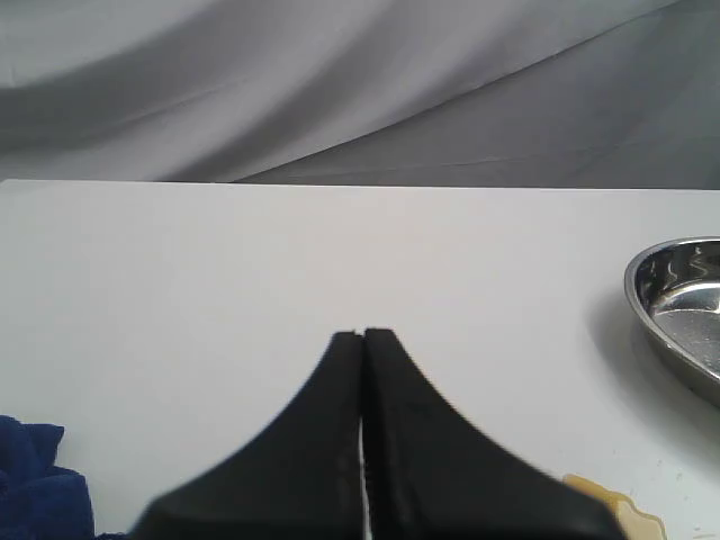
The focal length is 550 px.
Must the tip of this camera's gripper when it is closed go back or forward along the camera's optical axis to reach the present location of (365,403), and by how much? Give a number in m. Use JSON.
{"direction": "back", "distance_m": 0.022}

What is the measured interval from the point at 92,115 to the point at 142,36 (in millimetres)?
206

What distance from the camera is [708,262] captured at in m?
0.474

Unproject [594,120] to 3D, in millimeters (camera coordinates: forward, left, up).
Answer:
(1073, -455, 239)

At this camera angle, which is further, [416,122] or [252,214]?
[416,122]

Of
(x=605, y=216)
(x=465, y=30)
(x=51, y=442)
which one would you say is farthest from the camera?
(x=465, y=30)

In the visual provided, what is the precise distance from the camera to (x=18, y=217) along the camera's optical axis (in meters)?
0.636

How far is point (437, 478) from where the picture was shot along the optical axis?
6.2cm

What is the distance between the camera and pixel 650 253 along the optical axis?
46.1cm

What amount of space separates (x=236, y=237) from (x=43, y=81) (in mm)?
803

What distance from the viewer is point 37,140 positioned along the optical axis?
1191 mm

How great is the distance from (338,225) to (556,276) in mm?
229

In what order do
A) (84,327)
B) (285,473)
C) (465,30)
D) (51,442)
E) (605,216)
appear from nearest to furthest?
(285,473) < (51,442) < (84,327) < (605,216) < (465,30)

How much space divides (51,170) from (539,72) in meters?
1.044

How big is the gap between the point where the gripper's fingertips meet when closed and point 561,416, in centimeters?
28.0

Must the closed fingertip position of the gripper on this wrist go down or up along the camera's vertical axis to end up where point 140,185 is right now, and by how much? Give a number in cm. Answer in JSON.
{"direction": "up", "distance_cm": 10.9}

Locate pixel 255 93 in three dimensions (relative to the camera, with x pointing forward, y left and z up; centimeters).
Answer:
(113.2, 20.8, 30.8)

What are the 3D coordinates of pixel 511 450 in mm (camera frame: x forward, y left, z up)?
(334, -92, -123)

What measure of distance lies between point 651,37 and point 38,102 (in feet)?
3.899

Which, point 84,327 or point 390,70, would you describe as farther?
point 390,70

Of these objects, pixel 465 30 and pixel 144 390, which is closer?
pixel 144 390

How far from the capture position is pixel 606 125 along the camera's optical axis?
3.530 ft

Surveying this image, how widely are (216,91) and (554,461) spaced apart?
1.008 meters

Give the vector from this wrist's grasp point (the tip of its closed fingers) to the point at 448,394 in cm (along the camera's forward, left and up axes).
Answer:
(25.5, -5.9, -6.9)

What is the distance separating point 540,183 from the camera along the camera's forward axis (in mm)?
1142

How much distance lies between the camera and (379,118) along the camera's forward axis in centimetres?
112.4

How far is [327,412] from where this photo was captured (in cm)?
8.1
